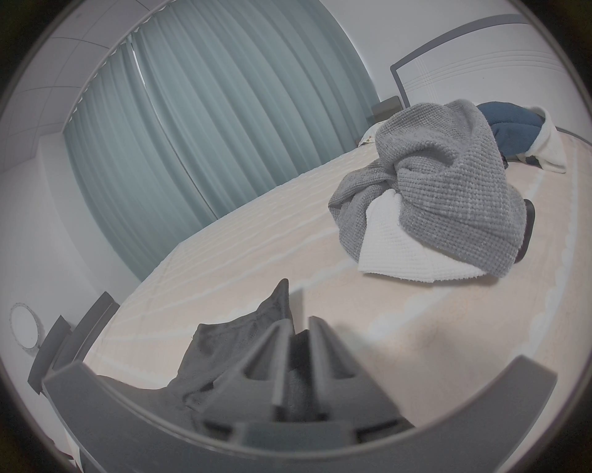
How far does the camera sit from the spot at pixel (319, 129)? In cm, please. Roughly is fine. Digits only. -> 108
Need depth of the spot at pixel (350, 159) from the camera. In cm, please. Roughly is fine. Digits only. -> 64
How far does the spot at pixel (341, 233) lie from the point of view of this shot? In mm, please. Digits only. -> 185
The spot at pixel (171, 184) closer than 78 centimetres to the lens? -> No
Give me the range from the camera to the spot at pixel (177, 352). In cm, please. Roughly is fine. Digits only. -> 15
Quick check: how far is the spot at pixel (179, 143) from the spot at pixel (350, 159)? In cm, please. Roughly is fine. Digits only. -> 135
